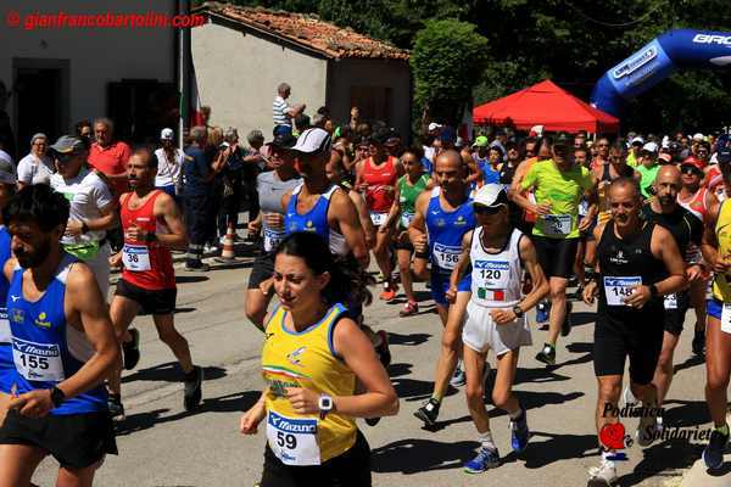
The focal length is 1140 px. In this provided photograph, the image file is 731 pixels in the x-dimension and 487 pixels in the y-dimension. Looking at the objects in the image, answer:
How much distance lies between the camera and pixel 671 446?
7500 millimetres

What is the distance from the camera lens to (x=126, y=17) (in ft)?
66.4

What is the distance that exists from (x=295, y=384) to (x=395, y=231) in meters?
9.19

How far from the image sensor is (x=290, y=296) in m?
4.20

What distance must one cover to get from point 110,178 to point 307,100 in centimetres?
1401

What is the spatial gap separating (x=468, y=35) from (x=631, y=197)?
21828 millimetres

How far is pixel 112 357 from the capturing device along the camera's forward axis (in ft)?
15.2

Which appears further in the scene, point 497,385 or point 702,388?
point 702,388

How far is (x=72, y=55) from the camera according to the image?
19.6 m

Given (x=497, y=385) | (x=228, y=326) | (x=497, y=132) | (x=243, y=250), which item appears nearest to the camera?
(x=497, y=385)

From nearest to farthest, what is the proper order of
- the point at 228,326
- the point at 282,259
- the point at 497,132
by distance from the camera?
the point at 282,259 → the point at 228,326 → the point at 497,132

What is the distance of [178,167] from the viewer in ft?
50.2

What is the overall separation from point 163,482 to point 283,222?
2.25 m

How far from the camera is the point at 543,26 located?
37250 millimetres

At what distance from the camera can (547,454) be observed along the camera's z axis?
7215mm

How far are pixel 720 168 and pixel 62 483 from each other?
589 cm

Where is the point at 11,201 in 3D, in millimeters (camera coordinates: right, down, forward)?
(-1464, -174, 4699)

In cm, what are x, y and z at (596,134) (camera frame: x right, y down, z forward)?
(489, -231, 2408)

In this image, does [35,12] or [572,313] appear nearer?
[572,313]

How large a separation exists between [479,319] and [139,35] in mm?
14893

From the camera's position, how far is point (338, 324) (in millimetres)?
4227

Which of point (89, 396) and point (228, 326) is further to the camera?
point (228, 326)

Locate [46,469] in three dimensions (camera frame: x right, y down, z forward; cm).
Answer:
(-188, 134, 671)
